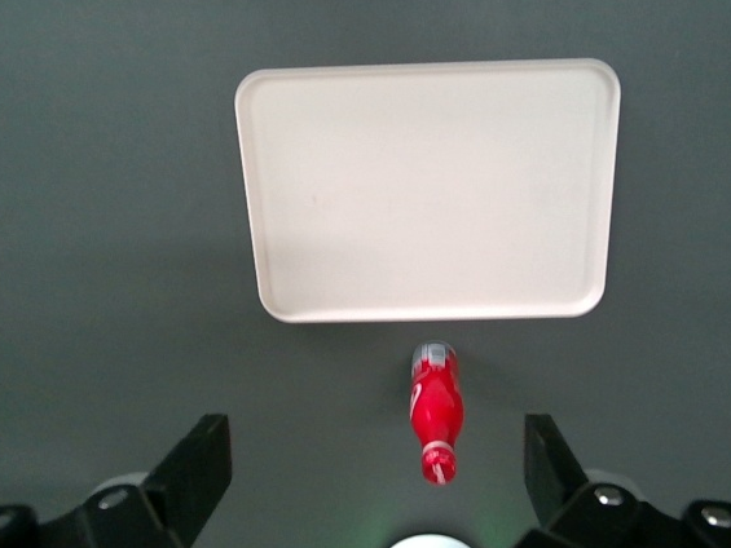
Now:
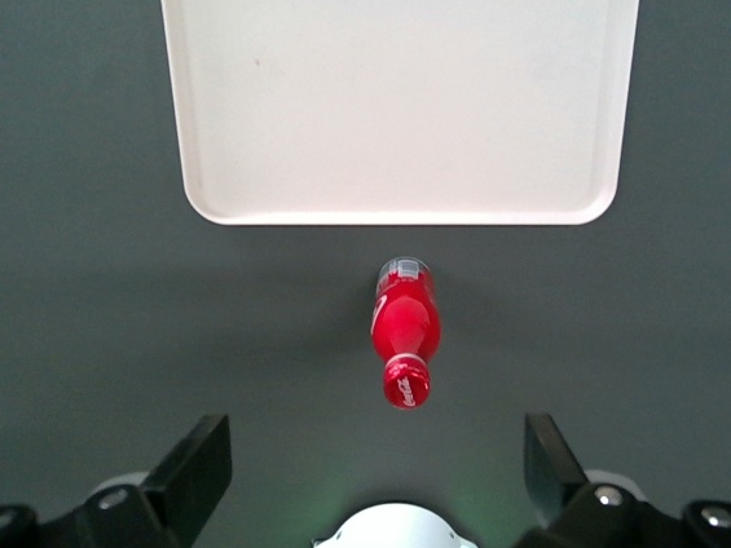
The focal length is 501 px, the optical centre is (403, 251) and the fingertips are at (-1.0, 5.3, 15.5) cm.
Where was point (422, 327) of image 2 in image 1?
[449, 416]
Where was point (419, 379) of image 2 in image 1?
[448, 464]
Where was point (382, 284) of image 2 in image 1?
[416, 369]
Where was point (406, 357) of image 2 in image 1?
[438, 446]
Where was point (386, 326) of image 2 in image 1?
[421, 414]
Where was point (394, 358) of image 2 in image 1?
[429, 445]
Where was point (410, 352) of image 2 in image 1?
[441, 439]
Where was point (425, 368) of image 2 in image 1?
[452, 454]
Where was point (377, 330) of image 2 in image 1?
[414, 416]
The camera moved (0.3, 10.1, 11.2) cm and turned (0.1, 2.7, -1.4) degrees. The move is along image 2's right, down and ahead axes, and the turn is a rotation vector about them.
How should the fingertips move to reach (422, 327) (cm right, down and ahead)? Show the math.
In image 1: (449, 416)
Lens distortion: small
With the camera's turn undone = (449, 416) rotated by (-0.1, -2.7, 1.4) degrees = (421, 417)
Disparity in y = 417 - 327 = 90 px
Pixels from centre = 417 - 251 = 166 px
Depth = (focal length · move down - pixels from centre · move ahead) / disparity = (501 · 10.1 - 166 · 11.2) / 90 = (5060.1 - 1859.2) / 90 = 3200.9 / 90 = 35.6 cm
Right of the camera = (x - centre x) · depth / focal length = (422 - 403) · 35.6 / 501 = 1.4 cm
Down from the camera = (y - centre y) · depth / focal length = (327 - 251) · 35.6 / 501 = 5.4 cm
From the fingertips = (right, down, depth) - fingertips = (1.4, 5.4, 35.6) - (-1.0, 5.3, 15.5) = (2.4, 0.1, 20.1) cm
Between the fingers? no
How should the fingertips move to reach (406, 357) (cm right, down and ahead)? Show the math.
In image 1: (438, 446)
Lens distortion: small
With the camera's turn undone = (438, 446) rotated by (-0.1, -2.7, 1.4) degrees = (410, 447)
Disparity in y = 447 - 357 = 90 px
Pixels from centre = 447 - 251 = 196 px
Depth = (focal length · move down - pixels from centre · move ahead) / disparity = (501 · 10.1 - 196 · 11.2) / 90 = (5060.1 - 2195.2) / 90 = 2864.9 / 90 = 31.8 cm
Right of the camera = (x - centre x) · depth / focal length = (406 - 403) · 31.8 / 501 = 0.2 cm
Down from the camera = (y - centre y) · depth / focal length = (357 - 251) · 31.8 / 501 = 6.7 cm
From the fingertips = (right, down, depth) - fingertips = (0.2, 6.7, 31.8) - (-1.0, 5.3, 15.5) = (1.2, 1.4, 16.3) cm
Between the fingers? no
